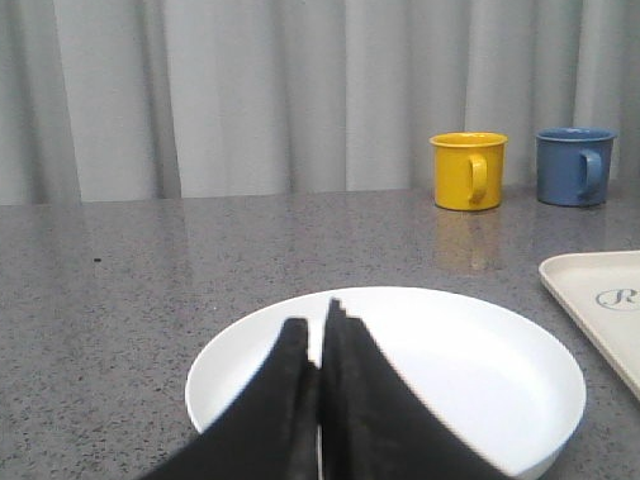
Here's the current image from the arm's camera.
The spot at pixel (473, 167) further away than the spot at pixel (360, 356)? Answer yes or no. Yes
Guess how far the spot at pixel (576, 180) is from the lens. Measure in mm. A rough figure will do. Close to 604 mm.
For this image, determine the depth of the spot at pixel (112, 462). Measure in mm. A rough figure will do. About 277 mm.
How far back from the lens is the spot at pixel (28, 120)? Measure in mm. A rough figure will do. 727 mm or so.
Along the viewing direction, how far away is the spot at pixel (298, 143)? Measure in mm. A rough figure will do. The depth is 726 mm.
